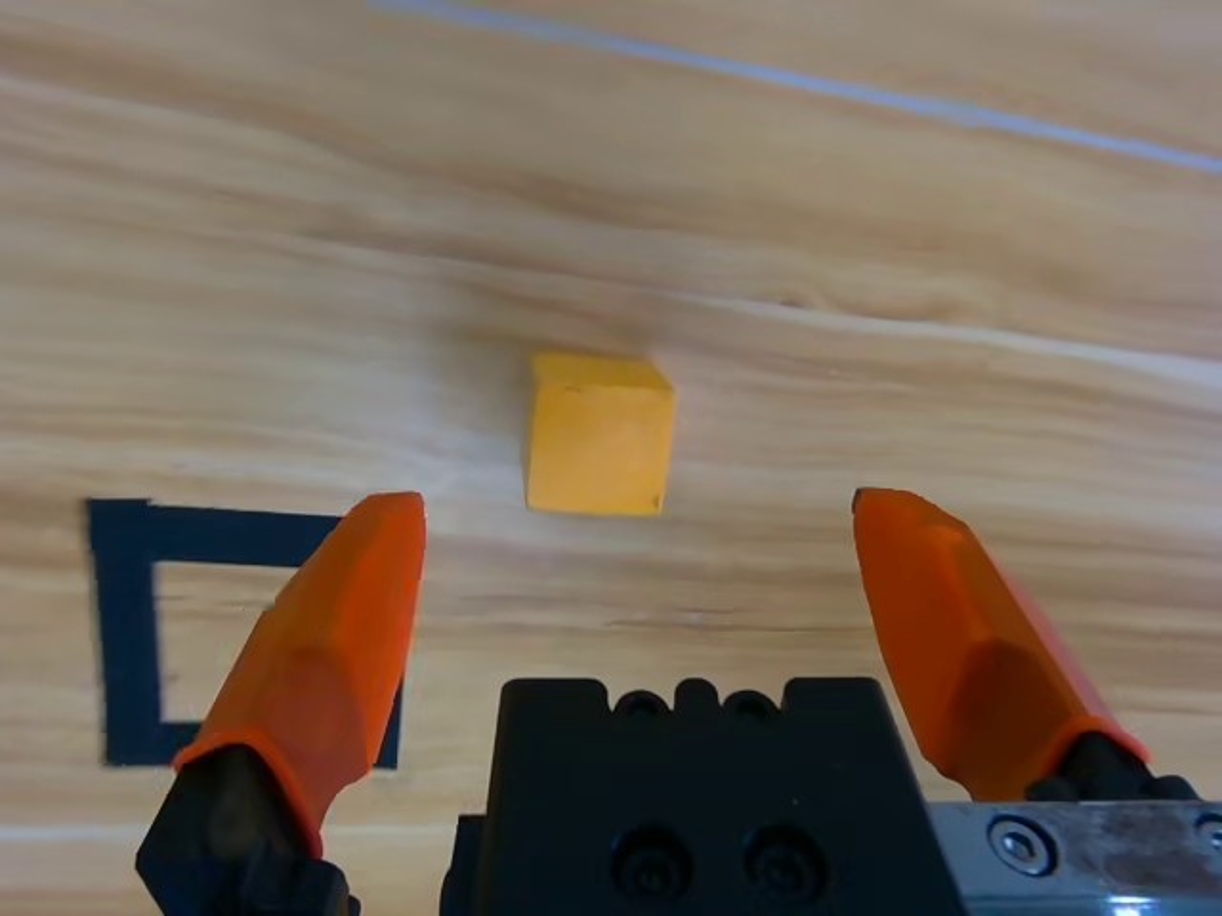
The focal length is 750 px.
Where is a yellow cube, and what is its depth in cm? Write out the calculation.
Position in the image: (604, 411)
Opposite edges: (531, 431), (671, 438)
Size in the image = √((671 − 531)² + (438 − 431)²) = 140 px
Real size ≈ 4.0 cm
Distance from the camera = focal length × real size ÷ size in the image = 750 × 4.0 ÷ 140 = 21.4 cm
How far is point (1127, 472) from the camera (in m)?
0.290
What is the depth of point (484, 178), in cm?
22.1
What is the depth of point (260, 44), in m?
0.202
